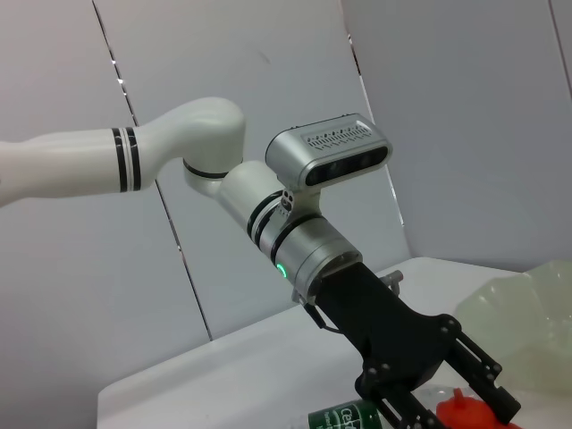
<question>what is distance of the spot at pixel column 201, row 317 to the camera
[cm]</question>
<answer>About 90.8 centimeters from the camera.</answer>
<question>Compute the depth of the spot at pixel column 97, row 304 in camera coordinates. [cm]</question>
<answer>84.9 centimeters or so.</answer>
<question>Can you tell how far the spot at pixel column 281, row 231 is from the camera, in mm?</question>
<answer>Roughly 456 millimeters.</answer>
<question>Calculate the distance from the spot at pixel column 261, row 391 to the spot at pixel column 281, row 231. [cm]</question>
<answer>Somewhere around 28.1 centimeters.</answer>
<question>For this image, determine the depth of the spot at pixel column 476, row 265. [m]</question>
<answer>Estimated at 0.865 meters.</answer>
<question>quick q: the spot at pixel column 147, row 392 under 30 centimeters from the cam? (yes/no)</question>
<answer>No.</answer>
